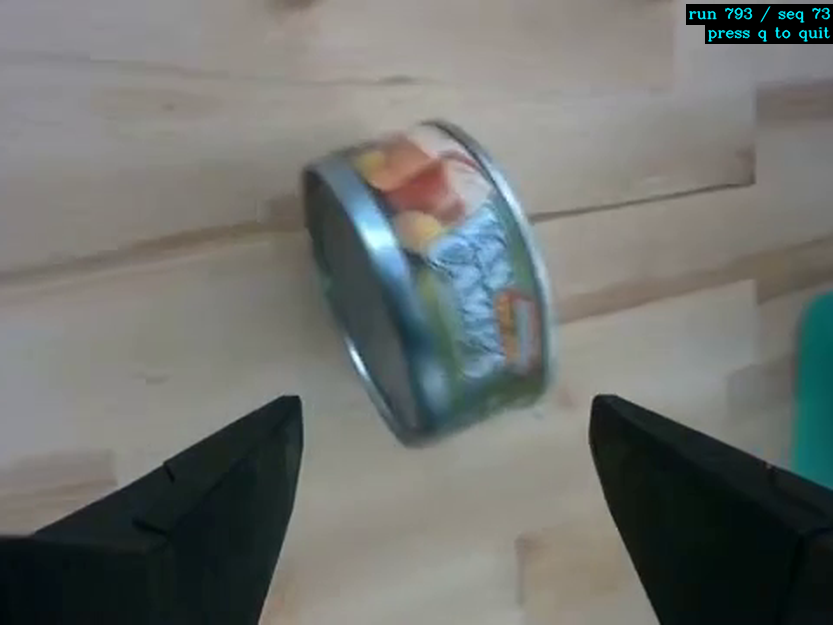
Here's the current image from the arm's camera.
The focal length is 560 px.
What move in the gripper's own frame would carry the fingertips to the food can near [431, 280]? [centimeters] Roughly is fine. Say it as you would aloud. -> left: zero centimetres, then up: two centimetres, then forward: two centimetres
